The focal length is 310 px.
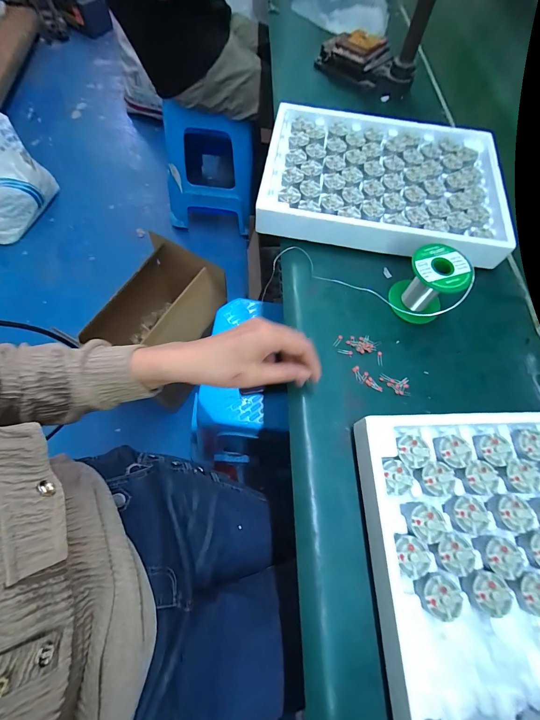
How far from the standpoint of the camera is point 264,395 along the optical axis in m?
0.62

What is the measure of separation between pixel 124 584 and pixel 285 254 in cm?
43.5

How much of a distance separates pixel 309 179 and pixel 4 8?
2.32 metres

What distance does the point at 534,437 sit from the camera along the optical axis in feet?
1.02

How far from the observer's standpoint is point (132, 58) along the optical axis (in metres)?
1.42

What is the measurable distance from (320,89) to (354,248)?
471mm

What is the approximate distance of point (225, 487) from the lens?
0.49m

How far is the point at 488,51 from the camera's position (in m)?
1.24

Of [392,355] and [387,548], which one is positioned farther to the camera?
[392,355]

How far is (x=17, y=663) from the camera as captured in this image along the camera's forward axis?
18.4cm

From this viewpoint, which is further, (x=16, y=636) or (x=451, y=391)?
(x=451, y=391)

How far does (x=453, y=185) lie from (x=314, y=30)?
2.048 ft

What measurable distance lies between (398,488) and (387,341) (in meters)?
0.18

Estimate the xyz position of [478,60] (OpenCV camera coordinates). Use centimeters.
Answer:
(85.6, -123.0, 127.1)

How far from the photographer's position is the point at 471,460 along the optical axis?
0.30m

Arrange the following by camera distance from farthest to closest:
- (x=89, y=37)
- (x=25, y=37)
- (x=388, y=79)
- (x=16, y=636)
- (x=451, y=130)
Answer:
(x=89, y=37) → (x=25, y=37) → (x=388, y=79) → (x=451, y=130) → (x=16, y=636)

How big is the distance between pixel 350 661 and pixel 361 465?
0.552ft

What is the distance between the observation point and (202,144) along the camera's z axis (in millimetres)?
1485

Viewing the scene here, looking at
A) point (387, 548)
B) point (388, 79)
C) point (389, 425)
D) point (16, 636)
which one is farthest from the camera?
point (388, 79)

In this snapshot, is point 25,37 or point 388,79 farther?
point 25,37

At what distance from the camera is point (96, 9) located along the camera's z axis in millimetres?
1748

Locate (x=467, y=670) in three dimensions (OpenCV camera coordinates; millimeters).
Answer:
(159, 251, 250)

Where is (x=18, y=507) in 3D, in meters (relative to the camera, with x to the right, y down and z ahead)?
(-0.161, 0.094, 0.198)
